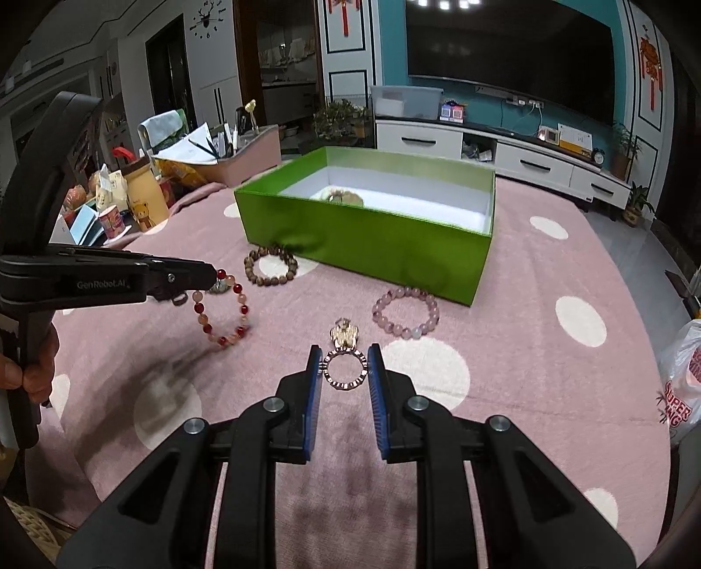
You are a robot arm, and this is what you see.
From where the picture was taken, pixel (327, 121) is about 178 centimeters away.
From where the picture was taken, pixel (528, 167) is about 139 centimeters away.
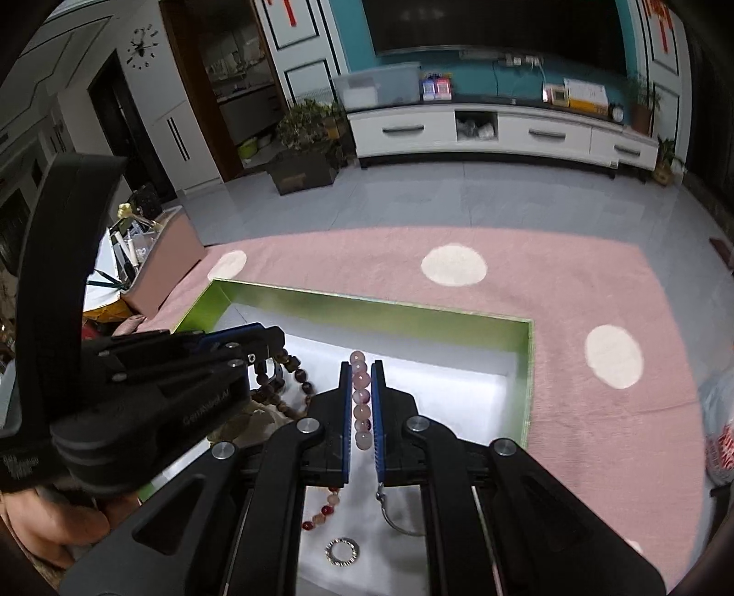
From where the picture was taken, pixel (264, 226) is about 144 centimeters away.
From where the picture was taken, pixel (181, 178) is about 234 centimeters away.
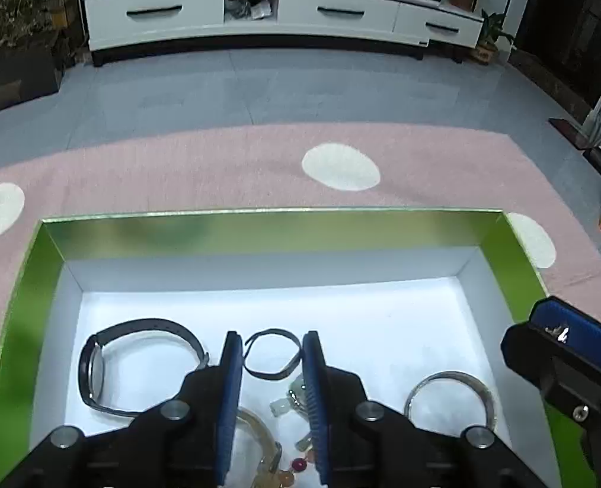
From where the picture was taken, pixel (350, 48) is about 165 centimeters away.
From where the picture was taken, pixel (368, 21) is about 150 centimeters away.
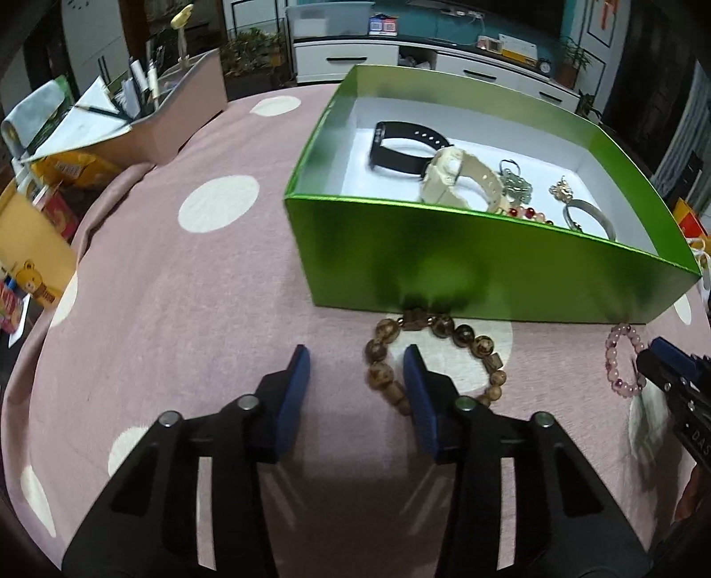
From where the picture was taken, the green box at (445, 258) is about 10 centimeters away.
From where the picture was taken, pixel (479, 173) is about 18 centimeters away.
